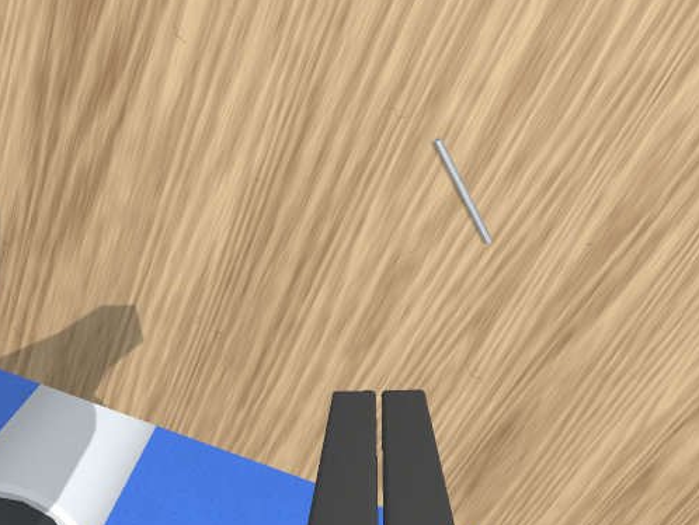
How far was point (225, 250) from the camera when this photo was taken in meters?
0.303

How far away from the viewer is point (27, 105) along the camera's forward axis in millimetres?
280

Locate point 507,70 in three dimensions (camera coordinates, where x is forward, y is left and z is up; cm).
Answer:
(25.9, -6.8, 8.2)

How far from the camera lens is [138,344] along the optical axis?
0.330 metres

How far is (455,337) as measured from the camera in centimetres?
31.6

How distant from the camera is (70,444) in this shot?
39.3cm

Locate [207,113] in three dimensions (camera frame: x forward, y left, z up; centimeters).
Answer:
(27.6, 6.3, 6.6)

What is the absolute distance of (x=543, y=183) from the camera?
279mm

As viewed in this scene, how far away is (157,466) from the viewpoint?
718mm

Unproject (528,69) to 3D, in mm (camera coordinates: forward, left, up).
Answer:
(259, -77, 83)

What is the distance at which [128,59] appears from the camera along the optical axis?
26.8 centimetres

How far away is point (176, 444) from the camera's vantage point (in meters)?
0.757
